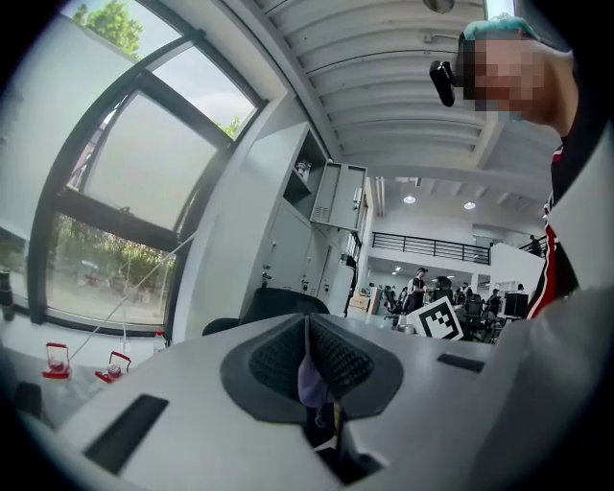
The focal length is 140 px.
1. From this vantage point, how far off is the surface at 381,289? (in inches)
The depth is 181.0 in.
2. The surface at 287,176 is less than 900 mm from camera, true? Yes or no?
yes
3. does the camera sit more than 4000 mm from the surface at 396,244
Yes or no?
yes
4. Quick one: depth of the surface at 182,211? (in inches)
That's 34.6 in.
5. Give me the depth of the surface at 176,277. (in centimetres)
It's roughly 77.3 cm from the lens.
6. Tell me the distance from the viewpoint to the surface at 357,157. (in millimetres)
Somewhere near 1927 mm.
